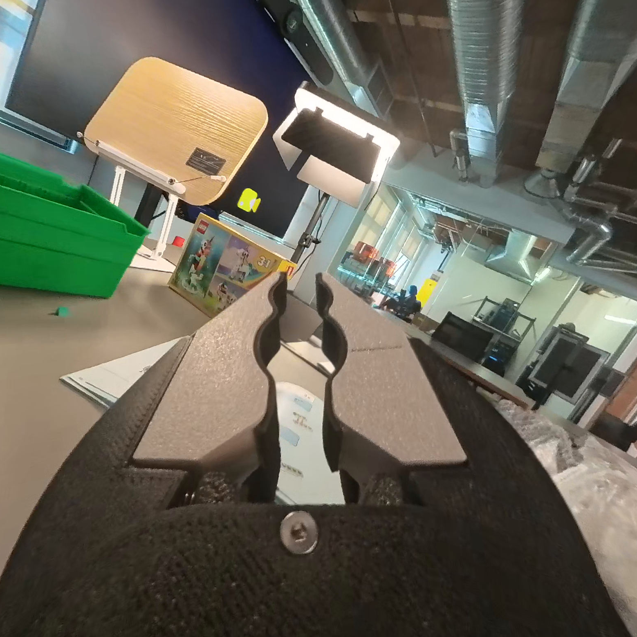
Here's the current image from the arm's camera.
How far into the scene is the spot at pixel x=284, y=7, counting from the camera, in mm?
Approximately 1495 mm

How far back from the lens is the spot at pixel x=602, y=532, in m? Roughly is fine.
Approximately 0.35 m

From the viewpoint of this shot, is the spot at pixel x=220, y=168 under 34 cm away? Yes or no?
No

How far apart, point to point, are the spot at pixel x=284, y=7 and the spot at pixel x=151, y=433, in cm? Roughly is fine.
Approximately 208 cm

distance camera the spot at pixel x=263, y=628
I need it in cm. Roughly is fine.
Approximately 4 cm

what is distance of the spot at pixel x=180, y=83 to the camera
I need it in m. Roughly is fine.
Approximately 0.62 m

